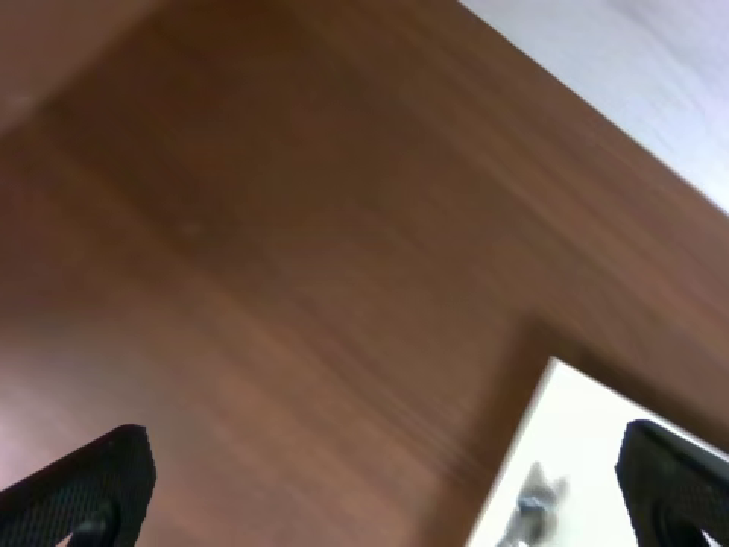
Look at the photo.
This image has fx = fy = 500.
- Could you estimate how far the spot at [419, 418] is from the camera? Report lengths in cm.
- 46.7 centimetres
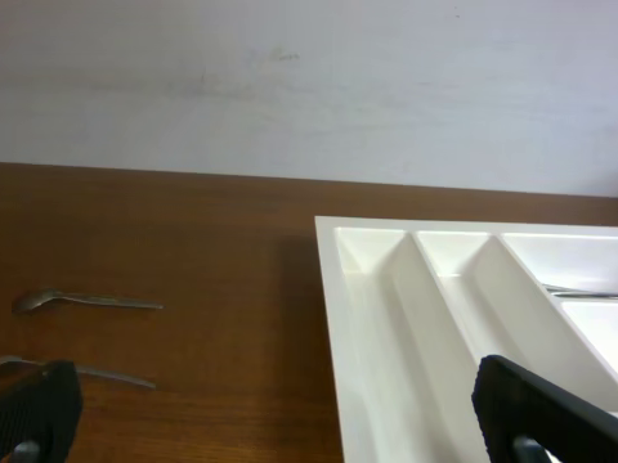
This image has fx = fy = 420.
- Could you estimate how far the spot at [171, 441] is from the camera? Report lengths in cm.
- 25.2 centimetres
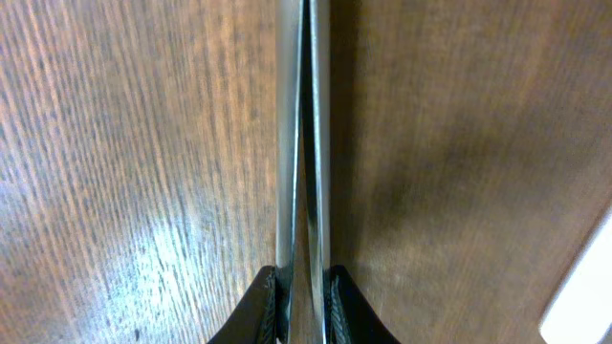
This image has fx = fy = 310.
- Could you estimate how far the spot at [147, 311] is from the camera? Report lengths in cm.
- 10.6 centimetres
